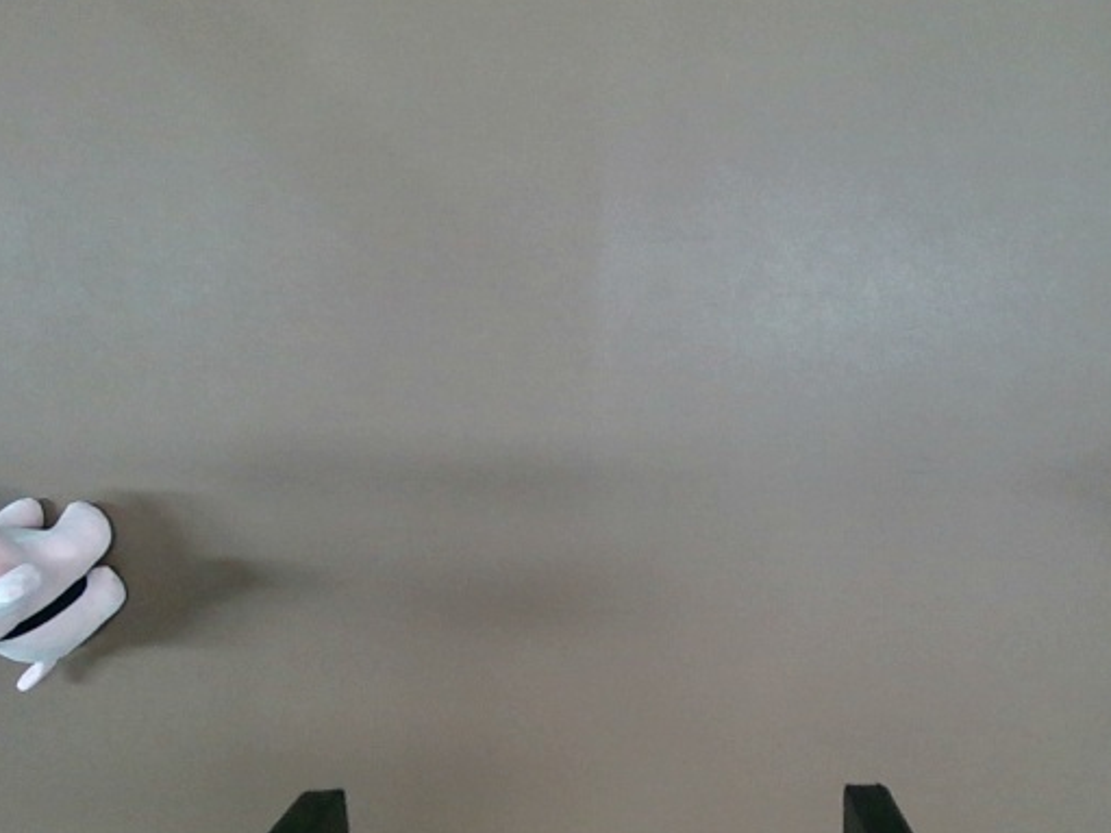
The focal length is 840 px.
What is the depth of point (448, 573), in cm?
64.7
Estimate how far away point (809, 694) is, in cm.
65.8
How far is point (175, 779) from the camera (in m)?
0.679
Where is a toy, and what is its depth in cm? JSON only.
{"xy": [31, 599], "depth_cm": 56.2}
